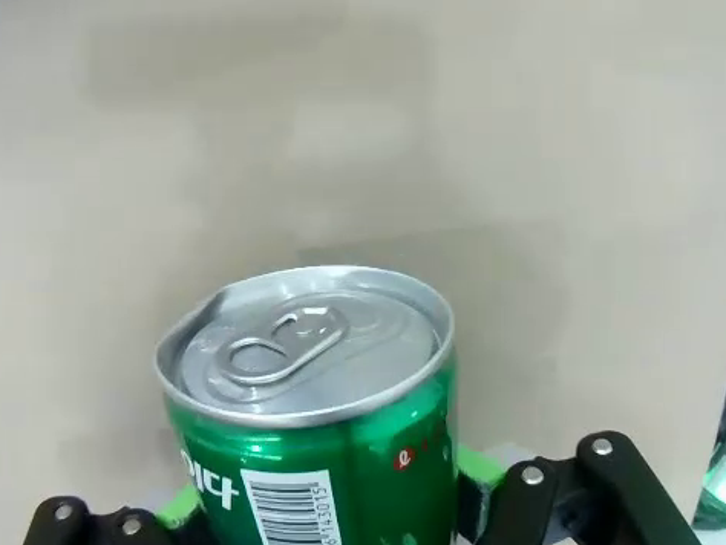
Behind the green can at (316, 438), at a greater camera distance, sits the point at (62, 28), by 2 cm.
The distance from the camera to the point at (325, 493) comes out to 9 cm.
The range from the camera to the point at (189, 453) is 10 cm.
